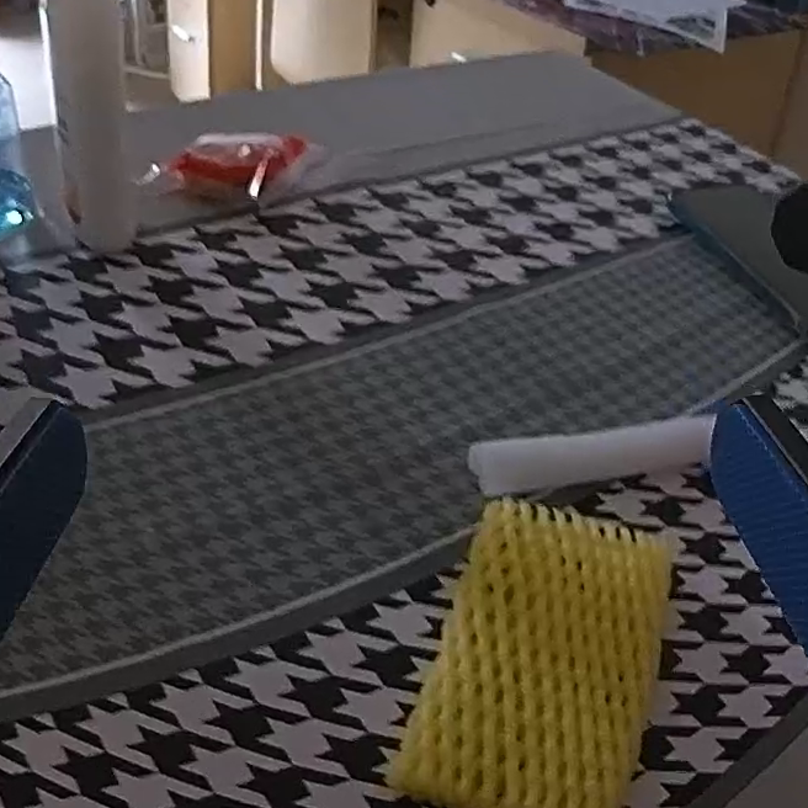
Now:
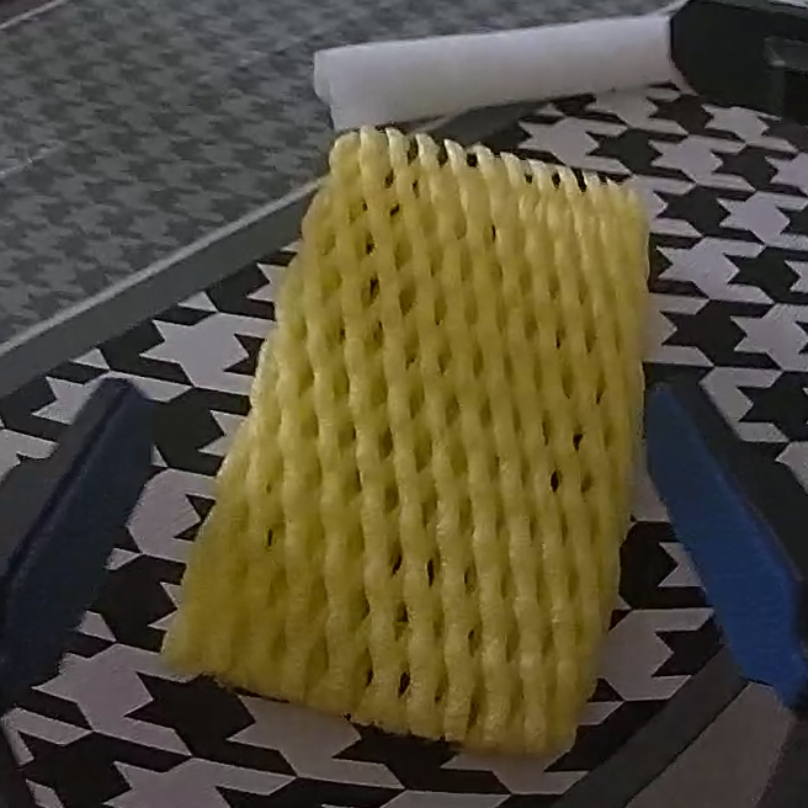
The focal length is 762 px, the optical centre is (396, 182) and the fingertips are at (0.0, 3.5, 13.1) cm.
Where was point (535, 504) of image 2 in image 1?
[596, 708]
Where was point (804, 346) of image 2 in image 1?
[766, 630]
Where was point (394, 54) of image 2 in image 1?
[521, 447]
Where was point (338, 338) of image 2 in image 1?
[491, 619]
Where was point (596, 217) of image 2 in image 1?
[640, 557]
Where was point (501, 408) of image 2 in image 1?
[580, 660]
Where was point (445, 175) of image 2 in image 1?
[553, 529]
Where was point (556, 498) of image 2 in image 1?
[607, 706]
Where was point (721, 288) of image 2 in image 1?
[715, 596]
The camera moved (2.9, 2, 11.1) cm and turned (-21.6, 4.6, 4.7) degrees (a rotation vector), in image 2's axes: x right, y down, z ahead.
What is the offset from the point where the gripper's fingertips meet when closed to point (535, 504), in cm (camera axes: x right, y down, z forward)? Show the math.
In image 1: (596, 708)
Lens distortion: too large to triangulate
Depth ≈ 11.1 cm
Right of the camera ≈ 2.2 cm
Down from the camera ≈ 5.1 cm
From the fingertips = (right, down, depth) - fingertips = (2.2, 5.1, 11.1) - (0.0, 3.5, 13.1) = (2.2, 1.6, -2.0) cm
Would the fingertips close on that exact spot? maybe
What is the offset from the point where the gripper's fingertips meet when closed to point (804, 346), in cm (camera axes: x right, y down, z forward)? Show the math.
In image 1: (766, 630)
Lens distortion: too large to triangulate
Depth ≈ 14.7 cm
Right of the camera ≈ 9.0 cm
Down from the camera ≈ 3.6 cm
From the fingertips = (right, down, depth) - fingertips = (9.0, 3.6, 14.7) - (0.0, 3.5, 13.1) = (9.0, 0.1, 1.6) cm
Would the fingertips close on that exact spot? no
